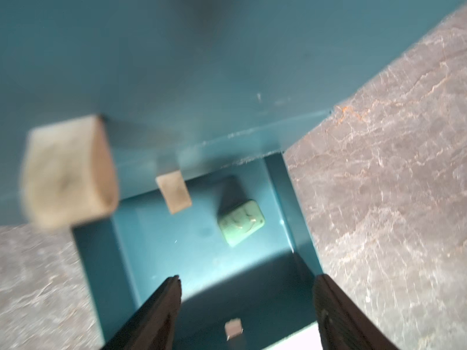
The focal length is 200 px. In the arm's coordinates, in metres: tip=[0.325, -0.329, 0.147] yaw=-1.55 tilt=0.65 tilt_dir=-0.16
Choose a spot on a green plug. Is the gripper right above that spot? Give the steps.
Green plug: pixel (242, 222)
Spot straight below the gripper: (234, 248)
Gap right in the image ≈ 0.005 m
Gap up in the image ≈ 0.022 m
Image right, in the arm's axes = (cos(yaw), sin(yaw)) = (cos(-1.55), sin(-1.55)) = (0.021, -1.000)
Image up, in the arm's axes = (-sin(yaw), cos(yaw)) = (1.000, 0.021)
Move = gap right · image right + gap up · image up = 0.005 · (0.021, -1.000) + 0.022 · (1.000, 0.021) = (0.022, -0.005) m
Goal = tip + move = (0.325, -0.329) + (0.022, -0.005) = (0.347, -0.334) m
Length of the move = √(0.022² + (-0.005)²) = 0.023 m
Lined up (within 0.02 m)? 0.023 ≥ 0.02, so no
